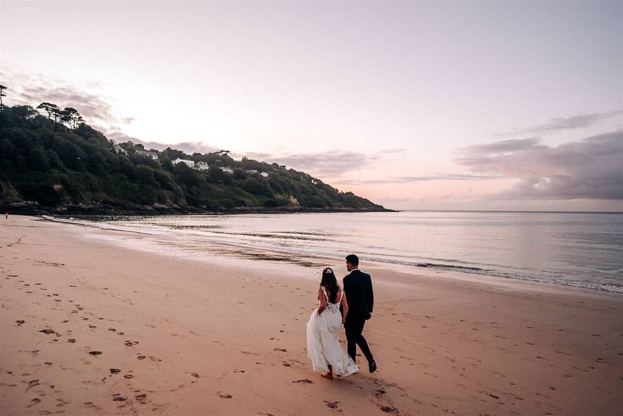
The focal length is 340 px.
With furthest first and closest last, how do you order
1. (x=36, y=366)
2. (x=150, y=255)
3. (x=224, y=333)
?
1. (x=150, y=255)
2. (x=224, y=333)
3. (x=36, y=366)

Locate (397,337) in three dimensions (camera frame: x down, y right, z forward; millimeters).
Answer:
(3056, 2040, 8109)

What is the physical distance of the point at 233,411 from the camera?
169 inches

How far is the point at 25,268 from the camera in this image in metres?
12.3

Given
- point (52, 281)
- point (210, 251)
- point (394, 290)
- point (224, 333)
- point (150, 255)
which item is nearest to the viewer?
point (224, 333)

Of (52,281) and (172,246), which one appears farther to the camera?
(172,246)

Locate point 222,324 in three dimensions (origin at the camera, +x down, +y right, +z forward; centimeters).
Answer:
(272, -209, 802)

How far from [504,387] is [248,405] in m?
4.33

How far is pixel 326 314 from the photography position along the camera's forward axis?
17.4 feet

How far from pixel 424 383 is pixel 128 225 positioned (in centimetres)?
5437

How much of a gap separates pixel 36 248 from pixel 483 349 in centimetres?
2208

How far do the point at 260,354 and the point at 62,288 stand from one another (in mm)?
7112

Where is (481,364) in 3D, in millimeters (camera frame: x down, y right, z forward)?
(3078, 3346, 6715)

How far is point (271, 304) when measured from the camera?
10430mm

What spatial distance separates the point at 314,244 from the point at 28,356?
99.6ft

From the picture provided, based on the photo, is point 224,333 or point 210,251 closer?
point 224,333

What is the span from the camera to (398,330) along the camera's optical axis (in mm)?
8656

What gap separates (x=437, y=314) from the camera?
10422mm

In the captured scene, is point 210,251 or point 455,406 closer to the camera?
point 455,406

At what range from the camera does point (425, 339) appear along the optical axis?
26.4 feet

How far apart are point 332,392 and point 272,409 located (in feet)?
3.23

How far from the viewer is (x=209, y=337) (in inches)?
274

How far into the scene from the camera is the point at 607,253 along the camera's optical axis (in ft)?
94.9
